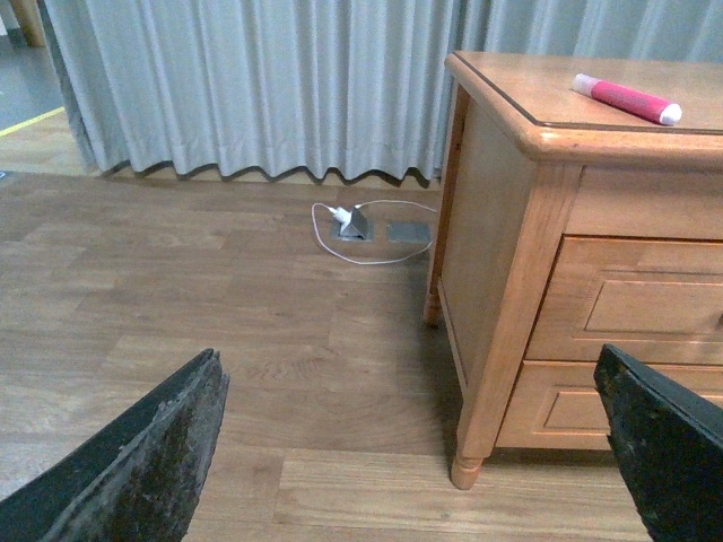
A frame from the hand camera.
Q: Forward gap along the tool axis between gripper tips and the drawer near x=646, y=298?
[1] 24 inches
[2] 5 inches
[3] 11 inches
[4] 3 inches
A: [3]
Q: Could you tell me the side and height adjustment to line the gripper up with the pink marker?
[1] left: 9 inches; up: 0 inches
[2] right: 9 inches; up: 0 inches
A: [2]
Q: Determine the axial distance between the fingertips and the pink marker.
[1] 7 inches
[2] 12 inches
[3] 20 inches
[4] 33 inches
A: [2]
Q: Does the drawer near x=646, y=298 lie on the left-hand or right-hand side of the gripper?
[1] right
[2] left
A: [1]
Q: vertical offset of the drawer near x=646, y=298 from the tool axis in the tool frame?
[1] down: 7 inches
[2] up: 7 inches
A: [1]
